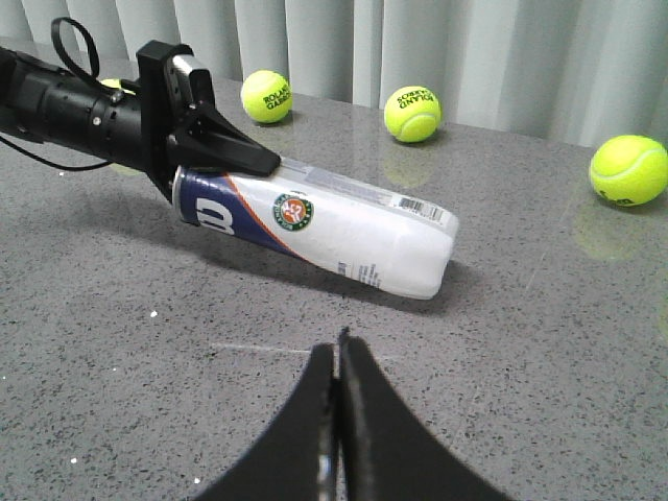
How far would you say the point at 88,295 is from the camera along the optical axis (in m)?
0.407

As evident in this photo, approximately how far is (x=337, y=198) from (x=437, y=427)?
16.2 cm

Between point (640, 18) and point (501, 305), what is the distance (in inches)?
14.80

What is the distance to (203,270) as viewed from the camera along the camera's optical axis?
16.92 inches

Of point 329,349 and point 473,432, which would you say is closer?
point 329,349

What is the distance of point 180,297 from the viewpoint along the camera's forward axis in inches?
15.87

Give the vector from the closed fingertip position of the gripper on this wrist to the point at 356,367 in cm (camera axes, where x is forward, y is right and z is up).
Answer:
(-1.9, 0.2, 0.7)

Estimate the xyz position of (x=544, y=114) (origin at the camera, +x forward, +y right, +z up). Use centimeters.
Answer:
(66.6, 27.5, 16.0)

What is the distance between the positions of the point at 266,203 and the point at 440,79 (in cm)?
43.9

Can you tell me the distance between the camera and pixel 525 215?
495 mm

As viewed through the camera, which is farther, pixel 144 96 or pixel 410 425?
pixel 144 96

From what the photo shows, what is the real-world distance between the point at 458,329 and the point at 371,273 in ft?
0.246

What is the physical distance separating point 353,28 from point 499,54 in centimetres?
22.1

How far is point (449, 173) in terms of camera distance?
57.0cm

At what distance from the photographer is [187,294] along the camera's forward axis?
1.330ft

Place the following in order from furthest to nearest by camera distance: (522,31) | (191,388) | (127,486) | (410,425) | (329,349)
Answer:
(522,31)
(191,388)
(127,486)
(329,349)
(410,425)

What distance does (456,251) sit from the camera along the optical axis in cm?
44.8

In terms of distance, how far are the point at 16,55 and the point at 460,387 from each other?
1.276ft

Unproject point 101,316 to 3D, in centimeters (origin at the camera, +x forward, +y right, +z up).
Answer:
(38.7, -17.1, -5.9)

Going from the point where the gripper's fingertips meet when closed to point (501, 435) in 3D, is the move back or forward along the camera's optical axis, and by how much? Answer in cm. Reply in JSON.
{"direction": "forward", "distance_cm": 18.2}

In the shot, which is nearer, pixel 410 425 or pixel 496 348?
pixel 410 425

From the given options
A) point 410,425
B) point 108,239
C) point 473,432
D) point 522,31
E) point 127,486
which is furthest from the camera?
point 522,31

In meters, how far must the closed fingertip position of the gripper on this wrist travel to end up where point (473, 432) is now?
0.217

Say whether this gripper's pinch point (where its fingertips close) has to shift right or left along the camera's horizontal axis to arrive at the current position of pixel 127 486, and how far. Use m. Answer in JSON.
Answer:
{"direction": "left", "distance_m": 0.112}

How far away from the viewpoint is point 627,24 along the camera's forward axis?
1.817 feet

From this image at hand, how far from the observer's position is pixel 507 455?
0.289m

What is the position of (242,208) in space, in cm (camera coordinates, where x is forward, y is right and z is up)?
(36.9, -6.3, 2.2)
